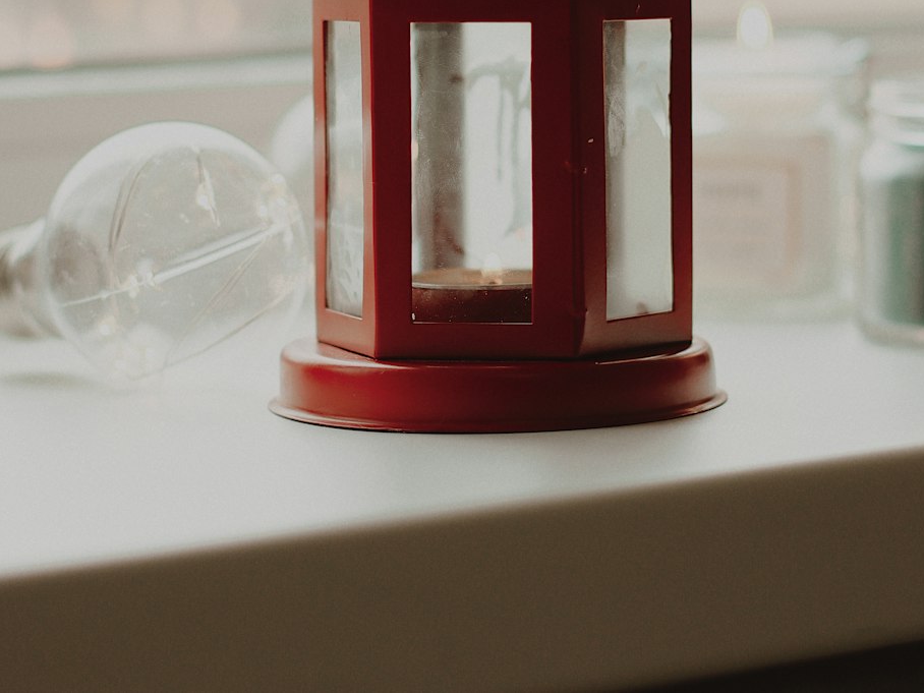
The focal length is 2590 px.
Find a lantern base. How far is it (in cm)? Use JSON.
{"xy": [493, 390], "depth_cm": 55.4}
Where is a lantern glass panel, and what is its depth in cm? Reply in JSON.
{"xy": [636, 166], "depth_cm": 57.9}
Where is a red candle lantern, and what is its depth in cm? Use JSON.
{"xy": [501, 102], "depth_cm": 57.0}
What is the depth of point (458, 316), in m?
0.563
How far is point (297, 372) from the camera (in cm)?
57.4
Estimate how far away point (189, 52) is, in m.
0.768
